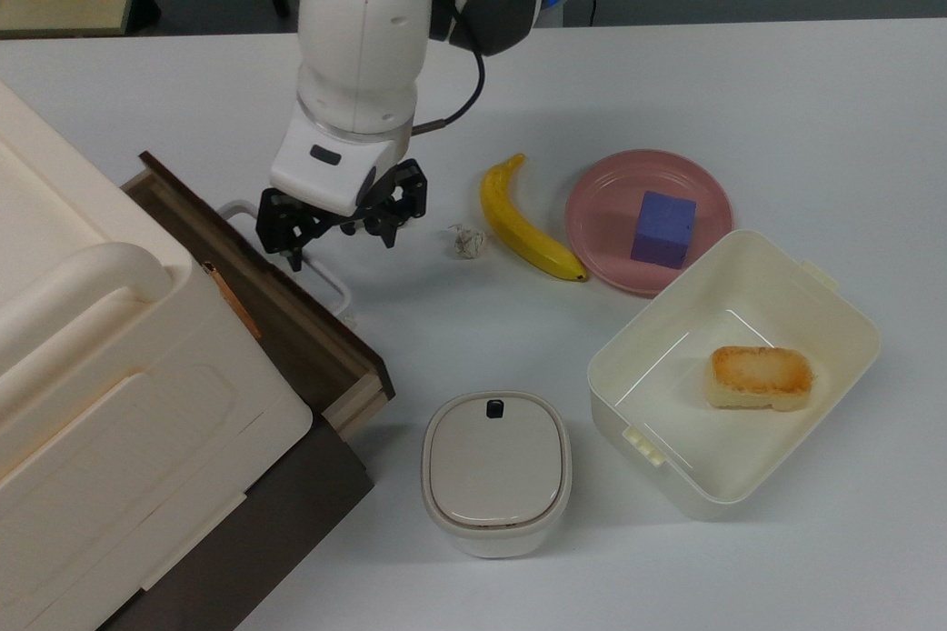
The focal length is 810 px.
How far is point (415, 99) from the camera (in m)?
0.613
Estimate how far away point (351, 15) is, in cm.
50.4
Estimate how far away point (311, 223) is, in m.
0.725
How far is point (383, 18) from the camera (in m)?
0.508
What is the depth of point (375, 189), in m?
0.668
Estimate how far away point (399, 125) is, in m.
0.601
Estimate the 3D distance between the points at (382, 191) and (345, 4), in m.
0.199
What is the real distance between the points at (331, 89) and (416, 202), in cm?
20.8
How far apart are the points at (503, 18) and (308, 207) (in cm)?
23.2
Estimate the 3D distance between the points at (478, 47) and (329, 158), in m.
0.152
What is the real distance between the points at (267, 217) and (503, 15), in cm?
26.7
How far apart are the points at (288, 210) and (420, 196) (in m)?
0.122
